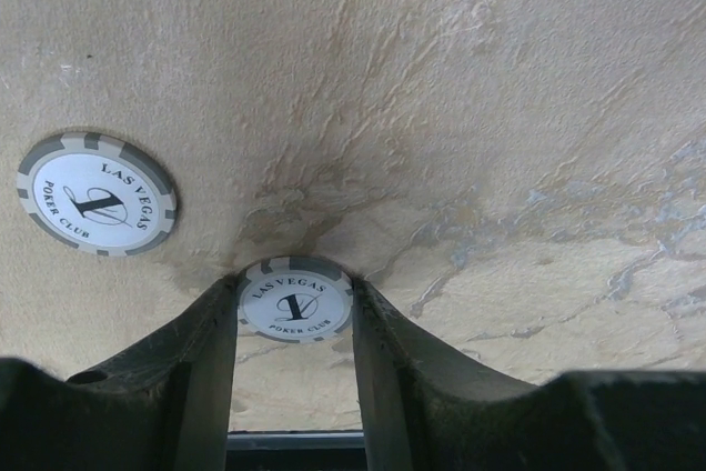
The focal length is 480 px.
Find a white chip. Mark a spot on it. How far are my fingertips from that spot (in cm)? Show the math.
Where the fingertips would meet: pixel (296, 296), depth ≈ 14.8 cm
White chip: pixel (92, 187), depth ≈ 12.2 cm
Ahead = object depth - fingertip depth = 12.2 - 14.8 = -2.6 cm
Right of the fingertips ≈ -5.1 cm
Down from the fingertips ≈ -3.2 cm
Total distance = sqrt(ahead^2 + right^2 + down^2) = sqrt((-2.6)^2 + (-5.1)^2 + (-3.2)^2) = 6.6 cm
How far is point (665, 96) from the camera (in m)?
0.11
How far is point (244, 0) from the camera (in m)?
0.10
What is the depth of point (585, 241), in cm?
13.8
